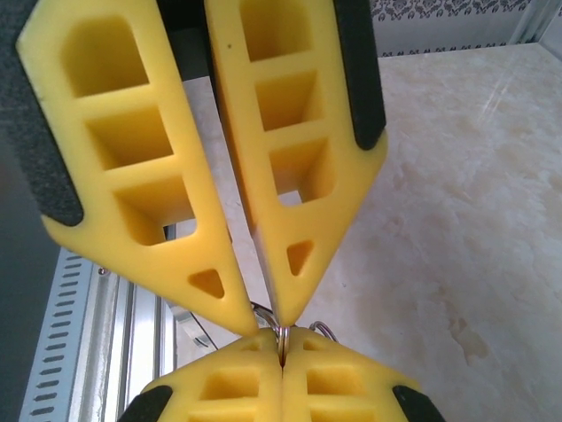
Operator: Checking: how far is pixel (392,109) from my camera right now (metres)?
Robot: Approx. 0.554 metres.
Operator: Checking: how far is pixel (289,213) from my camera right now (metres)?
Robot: Approx. 0.062 metres.
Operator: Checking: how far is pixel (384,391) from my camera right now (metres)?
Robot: Approx. 0.061 metres.
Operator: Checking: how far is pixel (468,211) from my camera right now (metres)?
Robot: Approx. 0.427 metres.
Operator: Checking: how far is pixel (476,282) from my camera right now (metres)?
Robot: Approx. 0.368 metres.
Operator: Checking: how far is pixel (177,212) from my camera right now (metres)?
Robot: Approx. 0.072 metres.
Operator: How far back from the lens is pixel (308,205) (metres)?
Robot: Approx. 0.063 metres.
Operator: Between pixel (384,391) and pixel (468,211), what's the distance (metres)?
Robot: Approx. 0.425 metres.
